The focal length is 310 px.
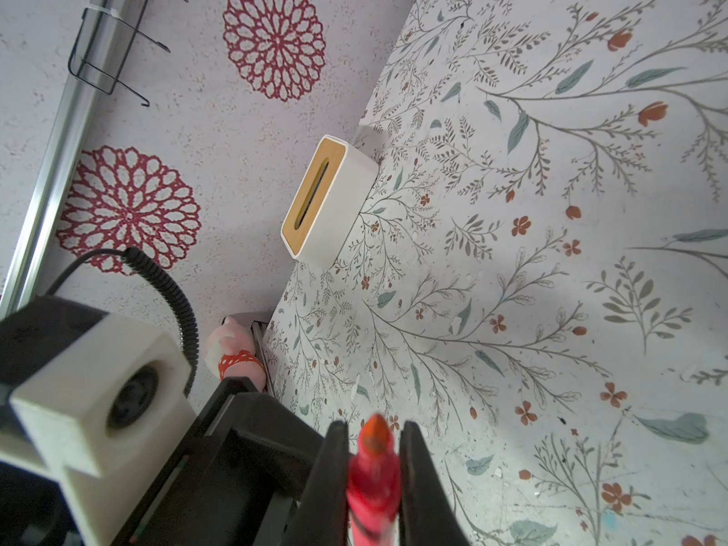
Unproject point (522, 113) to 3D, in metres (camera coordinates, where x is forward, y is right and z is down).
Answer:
(0.279, 0.150, -0.141)

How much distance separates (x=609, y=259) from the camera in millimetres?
196

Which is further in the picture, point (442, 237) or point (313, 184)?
point (313, 184)

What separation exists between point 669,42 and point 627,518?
28.4 centimetres

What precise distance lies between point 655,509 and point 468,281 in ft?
0.566

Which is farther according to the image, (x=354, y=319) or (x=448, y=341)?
(x=354, y=319)

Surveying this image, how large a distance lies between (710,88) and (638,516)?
0.236 metres

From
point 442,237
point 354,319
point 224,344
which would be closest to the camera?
point 442,237

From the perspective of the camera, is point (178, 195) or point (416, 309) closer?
point (416, 309)

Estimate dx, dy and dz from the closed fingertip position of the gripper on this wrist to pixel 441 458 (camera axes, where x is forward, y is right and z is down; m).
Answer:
(0.160, 0.062, 0.096)

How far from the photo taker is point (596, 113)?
22.6 cm

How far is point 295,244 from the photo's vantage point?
1.547ft

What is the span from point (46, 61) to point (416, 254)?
1.803 ft

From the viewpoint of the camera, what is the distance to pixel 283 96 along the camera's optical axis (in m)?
0.556

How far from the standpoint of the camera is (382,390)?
1.080 ft

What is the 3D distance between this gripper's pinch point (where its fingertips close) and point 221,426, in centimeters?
8.8

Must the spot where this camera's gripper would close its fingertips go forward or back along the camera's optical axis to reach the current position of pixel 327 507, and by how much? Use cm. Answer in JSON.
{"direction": "back", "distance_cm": 3.5}

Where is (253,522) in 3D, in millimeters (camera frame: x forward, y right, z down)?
(149, -52, 111)

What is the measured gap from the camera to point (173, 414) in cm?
13.2

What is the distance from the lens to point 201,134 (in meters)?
0.526

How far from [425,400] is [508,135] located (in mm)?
248

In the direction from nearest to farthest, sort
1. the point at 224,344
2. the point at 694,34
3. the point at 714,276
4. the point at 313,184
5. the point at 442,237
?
the point at 714,276 < the point at 694,34 < the point at 442,237 < the point at 313,184 < the point at 224,344

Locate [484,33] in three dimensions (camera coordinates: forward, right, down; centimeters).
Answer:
(35.0, 14.3, -26.7)

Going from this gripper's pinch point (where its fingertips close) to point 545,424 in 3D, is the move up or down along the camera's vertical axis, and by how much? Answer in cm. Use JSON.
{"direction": "down", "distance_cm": 4.7}

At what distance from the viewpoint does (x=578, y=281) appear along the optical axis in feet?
0.679

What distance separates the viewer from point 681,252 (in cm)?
16.8

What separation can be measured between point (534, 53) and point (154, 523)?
0.414 metres
